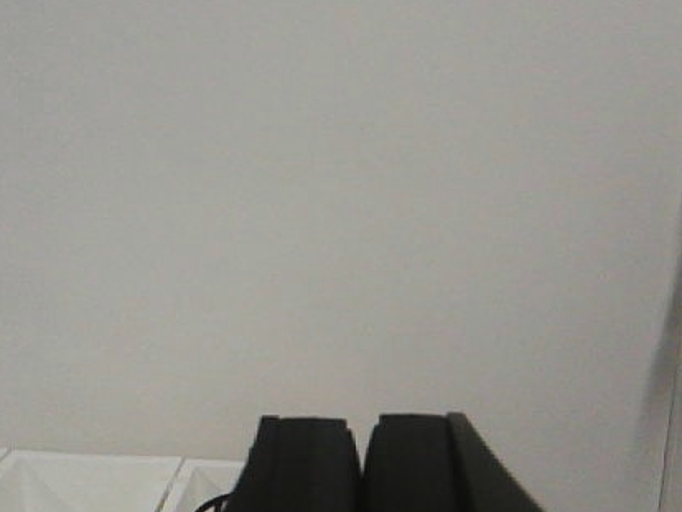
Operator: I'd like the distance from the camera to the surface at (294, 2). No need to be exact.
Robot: 27 in
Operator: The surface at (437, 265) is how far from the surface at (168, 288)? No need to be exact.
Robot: 10 in
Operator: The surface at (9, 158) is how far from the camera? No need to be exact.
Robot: 29 in
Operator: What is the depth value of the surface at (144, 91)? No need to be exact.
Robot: 28 in
